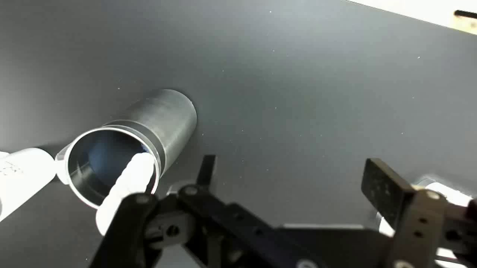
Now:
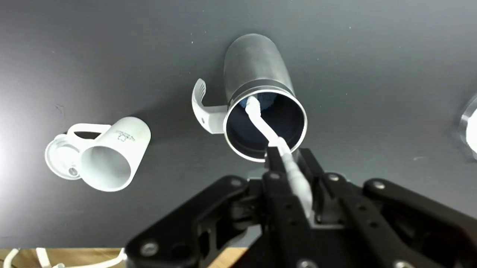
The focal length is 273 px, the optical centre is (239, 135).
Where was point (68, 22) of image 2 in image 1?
out of view
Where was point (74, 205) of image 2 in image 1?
out of view
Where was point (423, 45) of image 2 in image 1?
[343, 137]
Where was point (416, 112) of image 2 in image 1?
[334, 200]
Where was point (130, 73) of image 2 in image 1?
[47, 104]
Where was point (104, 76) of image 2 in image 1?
[18, 101]
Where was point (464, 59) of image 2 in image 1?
[380, 158]
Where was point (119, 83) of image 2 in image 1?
[33, 111]
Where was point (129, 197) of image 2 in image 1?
[16, 236]
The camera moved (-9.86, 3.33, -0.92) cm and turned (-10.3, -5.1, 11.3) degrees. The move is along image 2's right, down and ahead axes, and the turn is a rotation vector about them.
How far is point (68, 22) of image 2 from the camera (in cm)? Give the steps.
In image 1: out of view, so can't triangulate
Depth ≈ 44.2 cm
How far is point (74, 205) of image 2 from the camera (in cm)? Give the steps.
In image 1: out of view, so can't triangulate
Depth ≈ 60.9 cm
